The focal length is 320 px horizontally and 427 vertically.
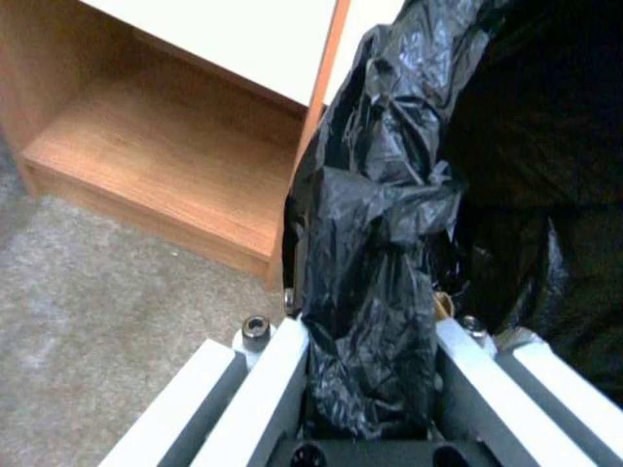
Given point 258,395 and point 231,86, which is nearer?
point 258,395

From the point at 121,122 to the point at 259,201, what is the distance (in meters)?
0.253

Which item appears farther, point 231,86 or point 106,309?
point 231,86

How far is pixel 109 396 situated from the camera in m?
0.405

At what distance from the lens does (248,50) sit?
303 mm

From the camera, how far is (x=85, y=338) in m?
0.428

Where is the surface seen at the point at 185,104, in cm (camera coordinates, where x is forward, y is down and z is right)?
(60.3, -18.2, -23.7)

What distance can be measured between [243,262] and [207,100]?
0.269 meters

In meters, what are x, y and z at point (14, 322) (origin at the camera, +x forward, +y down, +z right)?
(0.413, 0.088, -0.385)

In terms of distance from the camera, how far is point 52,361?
0.405 metres

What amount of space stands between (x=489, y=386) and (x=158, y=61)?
72.8cm

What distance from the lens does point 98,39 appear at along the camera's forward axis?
542 mm

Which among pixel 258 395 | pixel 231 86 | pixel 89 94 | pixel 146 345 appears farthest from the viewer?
pixel 231 86

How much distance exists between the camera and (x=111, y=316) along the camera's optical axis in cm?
45.1

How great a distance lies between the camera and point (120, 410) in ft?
1.318

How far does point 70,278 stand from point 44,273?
3.3cm

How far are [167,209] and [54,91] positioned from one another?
0.216 meters

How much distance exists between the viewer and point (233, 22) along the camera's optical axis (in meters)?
0.289

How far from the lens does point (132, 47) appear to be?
0.639 meters

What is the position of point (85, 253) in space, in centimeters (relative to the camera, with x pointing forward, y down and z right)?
(48.2, 2.4, -34.1)

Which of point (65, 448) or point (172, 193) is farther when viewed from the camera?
point (172, 193)

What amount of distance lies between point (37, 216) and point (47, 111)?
121mm

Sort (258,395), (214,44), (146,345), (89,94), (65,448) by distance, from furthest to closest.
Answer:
(89,94) → (146,345) → (65,448) → (214,44) → (258,395)
